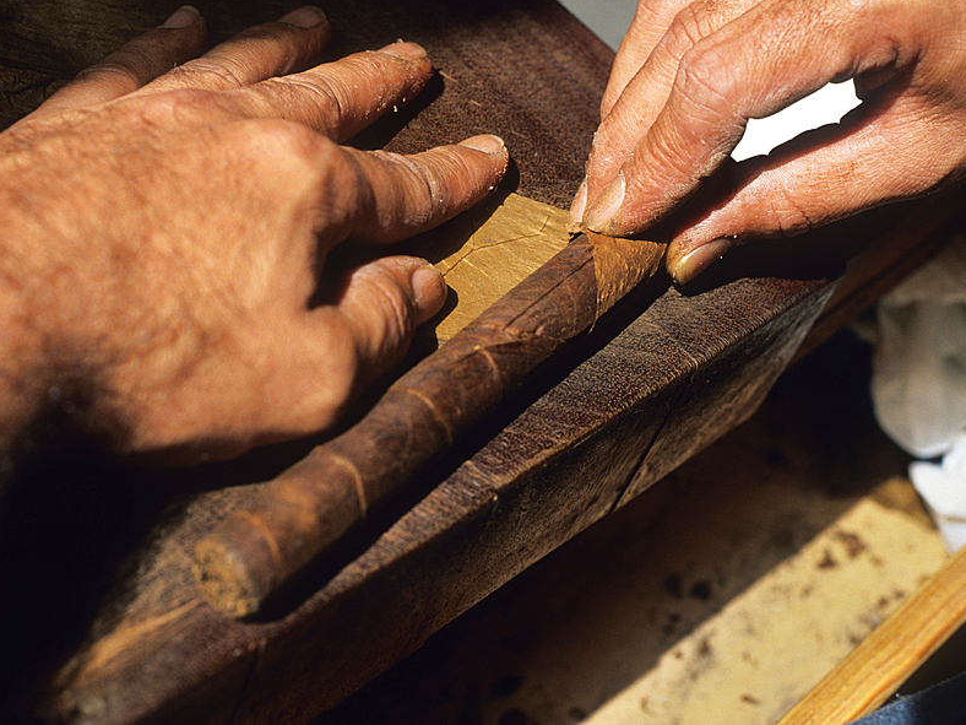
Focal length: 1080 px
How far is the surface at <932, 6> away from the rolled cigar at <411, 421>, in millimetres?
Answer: 187 mm.
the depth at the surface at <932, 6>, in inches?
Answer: 11.9 in.
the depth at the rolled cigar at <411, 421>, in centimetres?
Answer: 27.6 cm.
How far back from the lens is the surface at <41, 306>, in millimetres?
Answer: 260 mm.
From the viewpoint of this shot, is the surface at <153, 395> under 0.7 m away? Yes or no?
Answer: Yes.
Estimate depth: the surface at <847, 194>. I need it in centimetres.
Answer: 34.4 cm.
